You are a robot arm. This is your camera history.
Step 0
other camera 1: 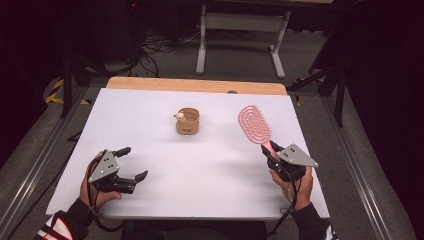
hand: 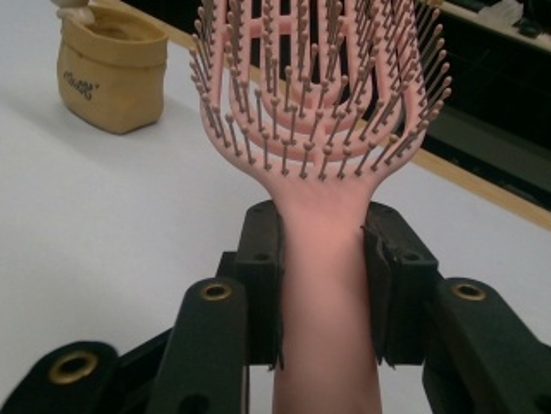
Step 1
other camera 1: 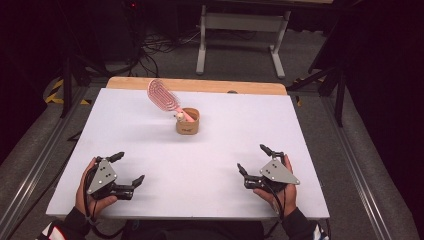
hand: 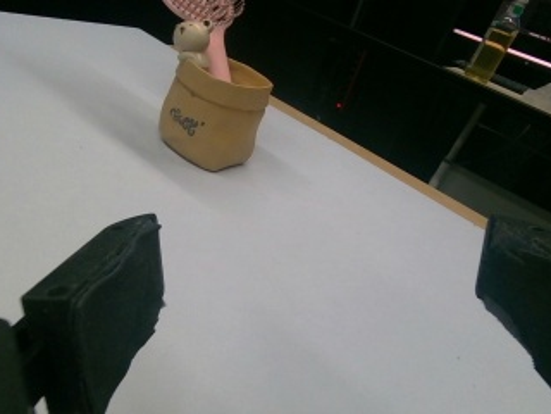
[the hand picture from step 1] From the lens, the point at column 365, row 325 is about 0.221 meters away.
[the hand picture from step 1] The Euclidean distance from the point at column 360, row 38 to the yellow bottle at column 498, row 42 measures 0.403 meters.
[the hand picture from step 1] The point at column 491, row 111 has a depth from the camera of 1.491 meters.
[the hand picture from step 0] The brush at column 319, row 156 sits 0.091 meters from the camera.
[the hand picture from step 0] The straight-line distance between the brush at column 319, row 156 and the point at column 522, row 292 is 0.268 meters.
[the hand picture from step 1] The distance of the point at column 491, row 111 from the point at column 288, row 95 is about 0.860 meters.
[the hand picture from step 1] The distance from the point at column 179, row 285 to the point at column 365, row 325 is 0.110 meters.
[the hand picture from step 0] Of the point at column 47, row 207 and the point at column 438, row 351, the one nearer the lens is the point at column 438, row 351.
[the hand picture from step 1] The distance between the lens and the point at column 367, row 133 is 1.783 meters.
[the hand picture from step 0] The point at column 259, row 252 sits 0.076 meters from the camera.
